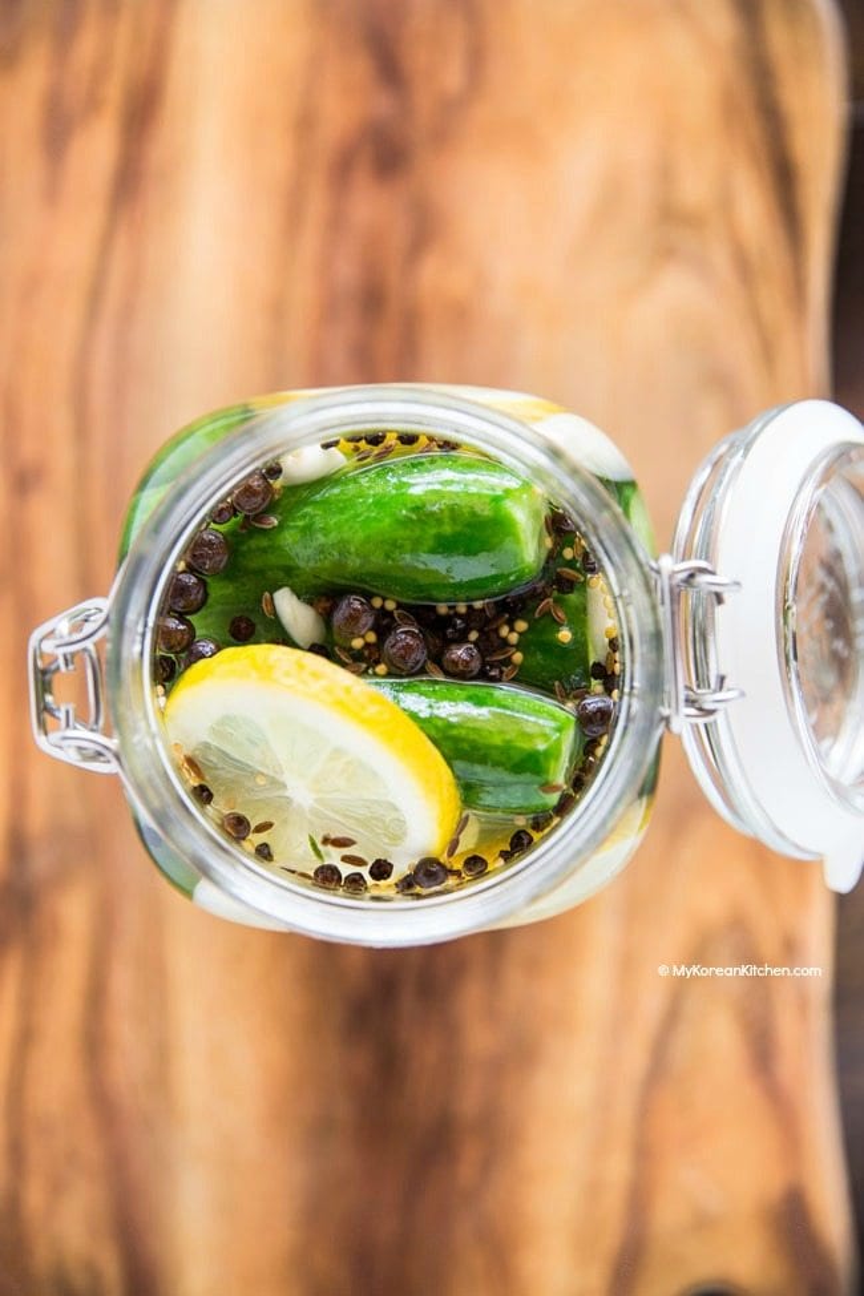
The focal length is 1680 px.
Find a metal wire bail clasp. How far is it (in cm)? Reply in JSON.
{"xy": [677, 637], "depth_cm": 33.8}
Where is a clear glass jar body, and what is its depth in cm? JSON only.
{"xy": [525, 453], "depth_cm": 32.0}
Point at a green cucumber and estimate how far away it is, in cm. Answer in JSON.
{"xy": [398, 533], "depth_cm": 32.3}
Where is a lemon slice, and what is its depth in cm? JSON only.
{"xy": [310, 758], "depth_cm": 32.0}
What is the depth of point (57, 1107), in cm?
41.2
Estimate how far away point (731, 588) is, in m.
0.327
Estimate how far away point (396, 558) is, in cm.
32.6
